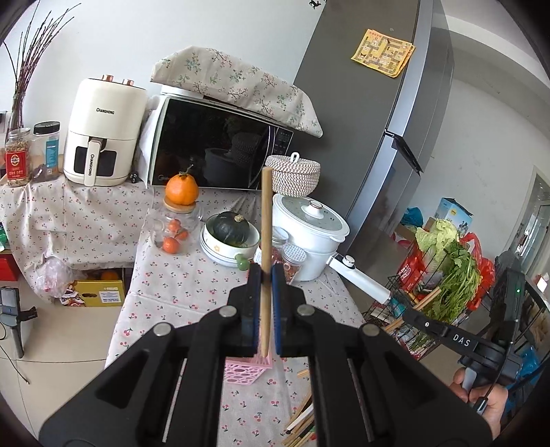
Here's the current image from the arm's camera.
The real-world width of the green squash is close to 9.9 cm.
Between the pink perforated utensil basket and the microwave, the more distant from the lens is the microwave.
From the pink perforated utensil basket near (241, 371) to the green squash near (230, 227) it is 34.7 cm.
